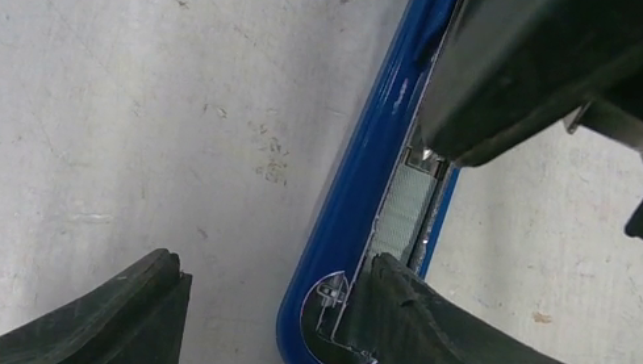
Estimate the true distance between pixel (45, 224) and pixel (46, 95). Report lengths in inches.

1.5 in.

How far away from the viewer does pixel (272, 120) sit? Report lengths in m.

0.176 m.

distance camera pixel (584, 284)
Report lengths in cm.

19.8 cm.

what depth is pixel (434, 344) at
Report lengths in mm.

85 mm.

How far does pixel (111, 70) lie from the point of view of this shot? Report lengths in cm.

16.5 cm.

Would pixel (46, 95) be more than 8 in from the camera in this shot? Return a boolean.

False

